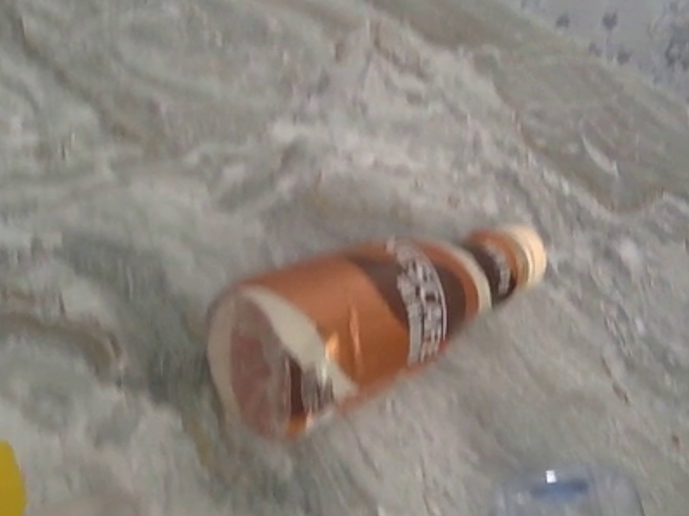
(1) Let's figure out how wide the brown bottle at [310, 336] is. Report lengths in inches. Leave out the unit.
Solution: 2.0
